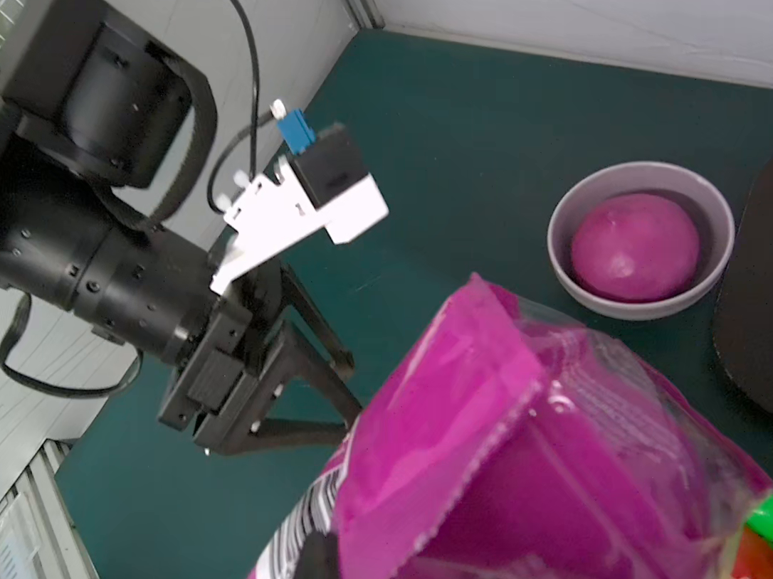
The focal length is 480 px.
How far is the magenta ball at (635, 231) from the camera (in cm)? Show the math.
True size ≈ 7.6 cm
Edges: (635, 193), (635, 301)
Size in the image = 301 − 193 = 108 px
Depth = focal length × true size ÷ size in the image = 480 × 7.6 ÷ 108 = 33.8 cm
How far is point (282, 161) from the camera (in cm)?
22.2
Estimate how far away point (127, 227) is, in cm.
21.3
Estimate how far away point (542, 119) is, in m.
0.510
